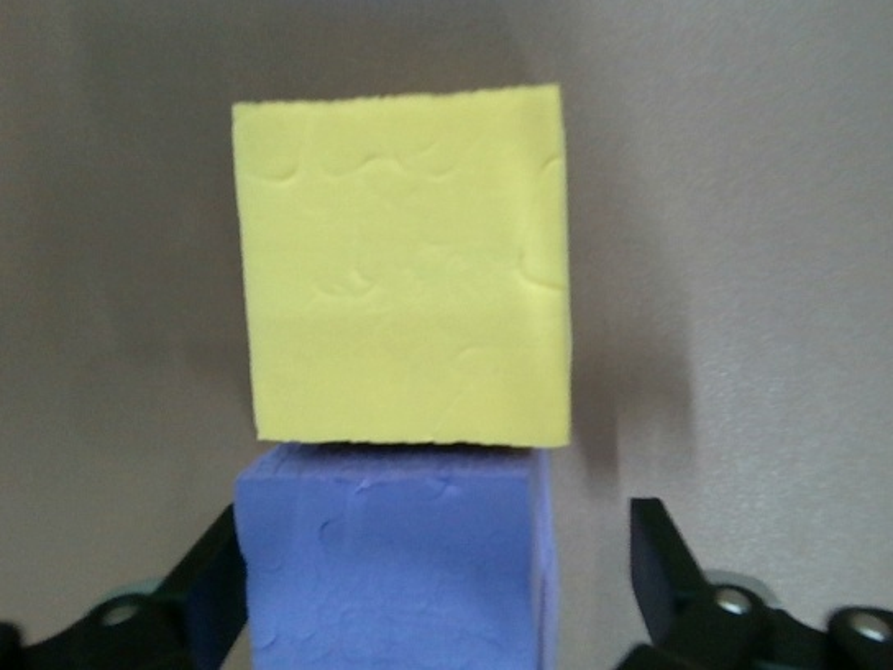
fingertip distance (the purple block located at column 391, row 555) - 1.9 inches.
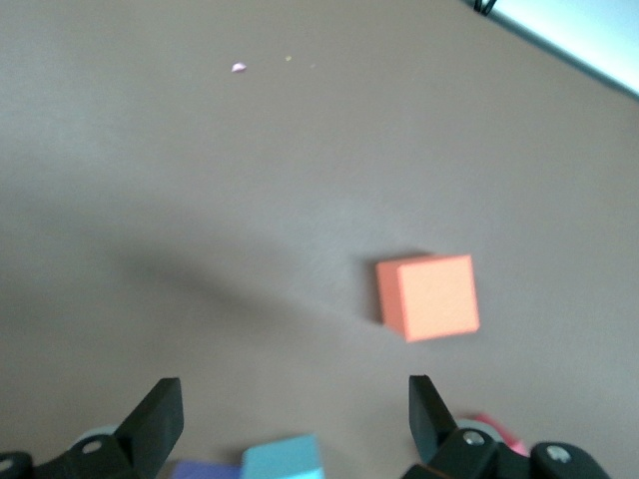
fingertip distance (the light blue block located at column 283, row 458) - 7.7 inches.
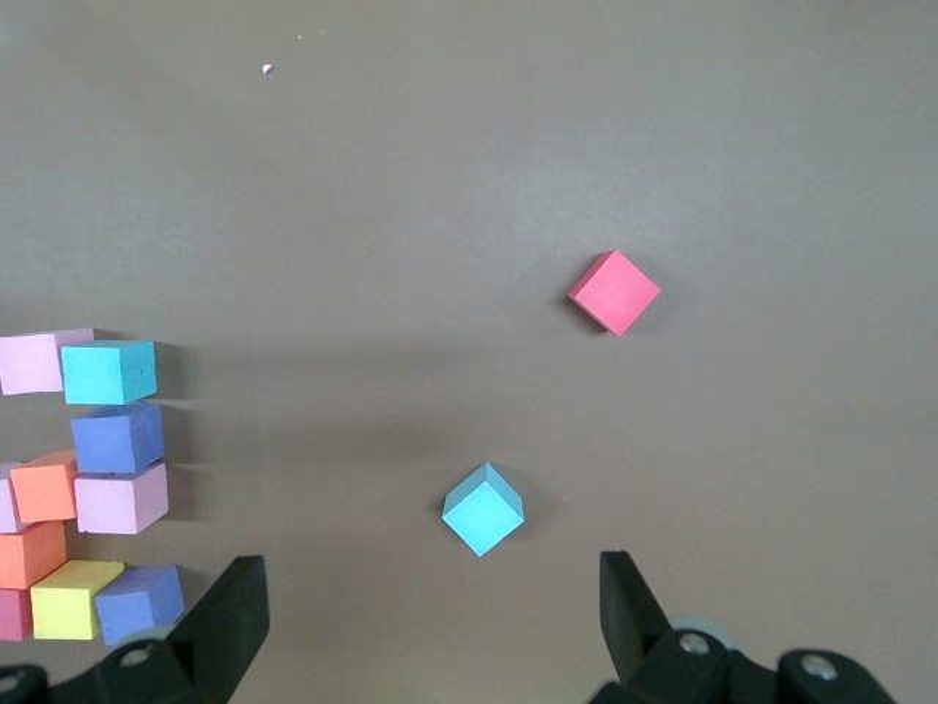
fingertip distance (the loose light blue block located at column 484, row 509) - 16.7 inches.
